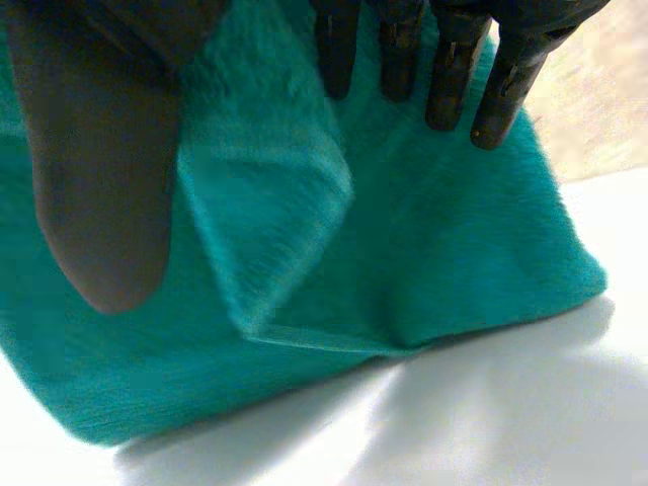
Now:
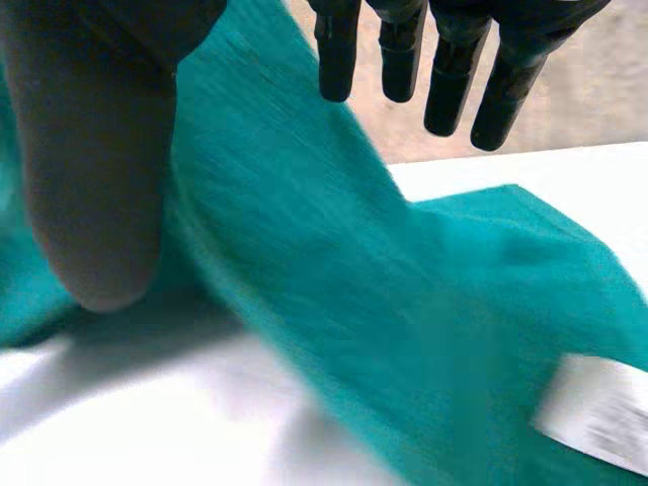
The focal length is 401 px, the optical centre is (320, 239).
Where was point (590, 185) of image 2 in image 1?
out of view
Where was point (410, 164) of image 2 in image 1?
[573, 184]
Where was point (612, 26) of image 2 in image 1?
out of view
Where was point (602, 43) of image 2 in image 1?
out of view
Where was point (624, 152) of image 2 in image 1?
out of view
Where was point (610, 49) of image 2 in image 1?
out of view
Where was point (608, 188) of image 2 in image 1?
out of view
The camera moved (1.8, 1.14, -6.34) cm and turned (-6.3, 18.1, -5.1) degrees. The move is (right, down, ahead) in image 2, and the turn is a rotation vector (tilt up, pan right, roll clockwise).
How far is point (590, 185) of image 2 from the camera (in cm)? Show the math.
In image 1: out of view, so can't triangulate
Depth by eye ≈ 41.3 cm
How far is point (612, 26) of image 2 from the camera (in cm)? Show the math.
In image 1: out of view, so can't triangulate
Depth by eye ≈ 48.6 cm
